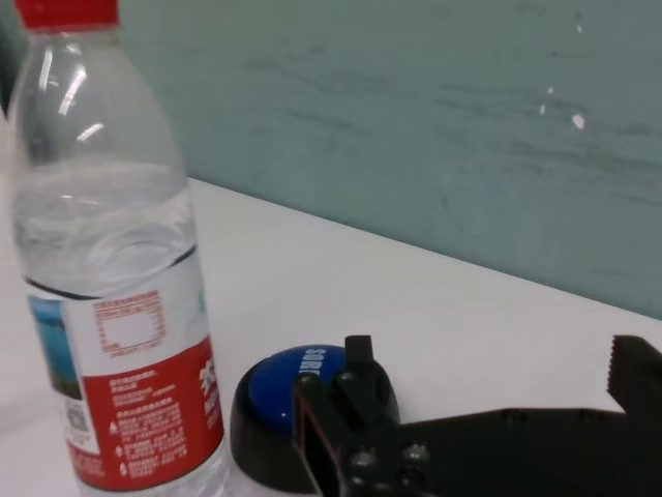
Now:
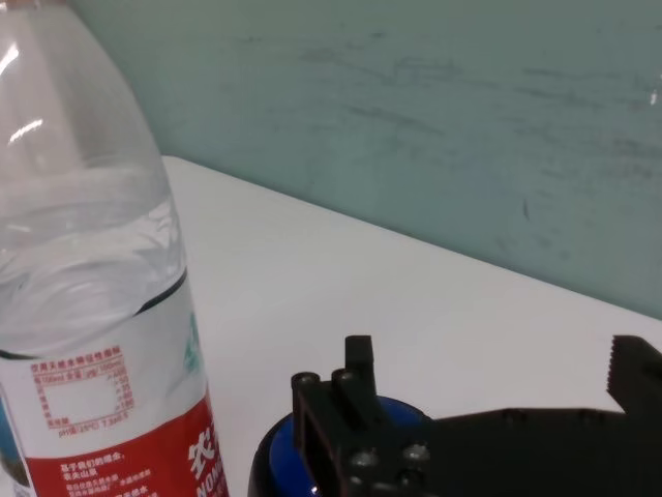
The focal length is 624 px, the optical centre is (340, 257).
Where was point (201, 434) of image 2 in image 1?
[207, 361]
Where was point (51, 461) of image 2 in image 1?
[102, 377]
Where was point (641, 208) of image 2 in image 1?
[535, 198]
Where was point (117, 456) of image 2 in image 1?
[152, 373]
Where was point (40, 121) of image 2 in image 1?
[101, 126]
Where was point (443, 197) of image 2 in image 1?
[375, 191]
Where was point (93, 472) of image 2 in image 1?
[134, 385]
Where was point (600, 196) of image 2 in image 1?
[503, 188]
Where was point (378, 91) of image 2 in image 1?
[317, 98]
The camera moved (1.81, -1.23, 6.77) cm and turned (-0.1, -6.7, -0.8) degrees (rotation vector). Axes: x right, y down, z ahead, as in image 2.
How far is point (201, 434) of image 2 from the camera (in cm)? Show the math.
Match in image 1: (207, 361)
Lens distortion: small
With the camera's turn undone = (207, 361) rotated by (0.1, 6.7, 0.8) degrees = (280, 357)
Shift in x = 280 - 201 = 79 px
Pixels from centre = 280 - 340 = -60 px
Depth = (focal length × move right - pixels from centre × move ahead) / shift = (624 × 1.81 - (-60) × 6.77) / 79 = (1129.44 - (-406.2)) / 79 = 1535.64 / 79 = 19.4 cm
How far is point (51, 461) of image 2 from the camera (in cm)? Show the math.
Match in image 1: (102, 377)
Lens distortion: small
With the camera's turn undone = (102, 377) rotated by (0.1, 6.7, 0.8) degrees = (181, 369)
Shift in x = 181 - 51 = 130 px
Pixels from centre = 181 - 340 = -159 px
Depth = (focal length × move right - pixels from centre × move ahead) / shift = (624 × 1.81 - (-159) × 6.77) / 130 = (1129.44 - (-1076.43)) / 130 = 2205.87 / 130 = 17.0 cm
